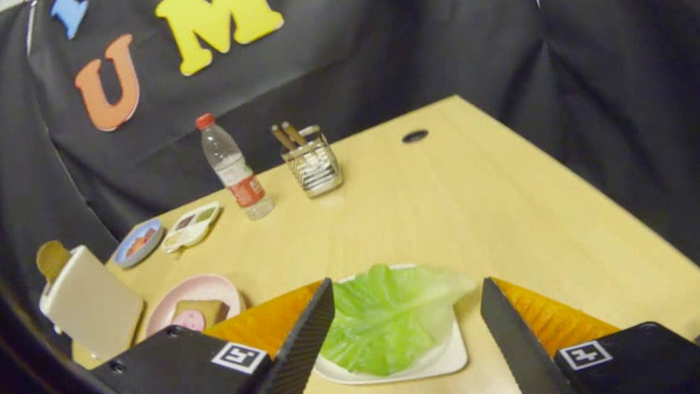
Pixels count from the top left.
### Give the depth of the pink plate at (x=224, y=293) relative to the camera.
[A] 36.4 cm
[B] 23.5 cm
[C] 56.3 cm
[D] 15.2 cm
A

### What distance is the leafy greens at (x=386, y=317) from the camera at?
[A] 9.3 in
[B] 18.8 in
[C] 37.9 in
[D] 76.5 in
A

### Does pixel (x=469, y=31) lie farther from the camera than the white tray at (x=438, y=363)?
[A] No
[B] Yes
B

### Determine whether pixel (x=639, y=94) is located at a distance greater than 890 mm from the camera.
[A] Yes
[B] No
B

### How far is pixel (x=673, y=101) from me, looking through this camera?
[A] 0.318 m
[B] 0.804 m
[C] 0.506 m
A

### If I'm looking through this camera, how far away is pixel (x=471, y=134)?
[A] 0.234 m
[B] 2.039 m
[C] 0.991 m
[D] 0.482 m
D

